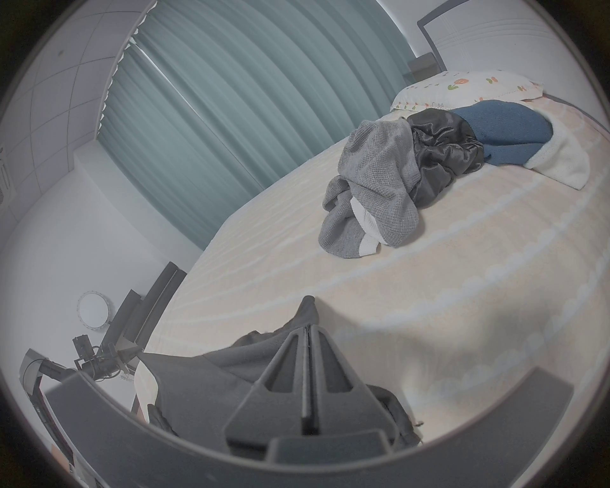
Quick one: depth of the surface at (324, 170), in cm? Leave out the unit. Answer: 66.2
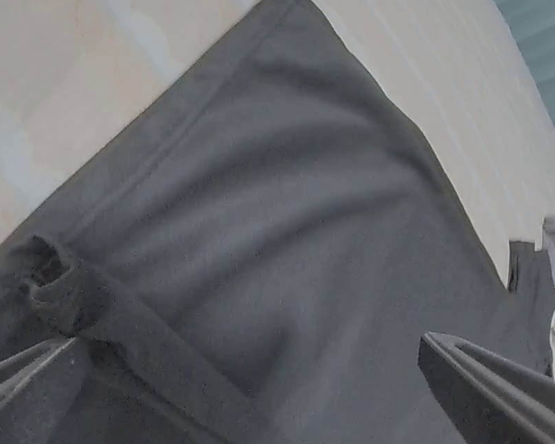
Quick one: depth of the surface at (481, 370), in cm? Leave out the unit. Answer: 7.7
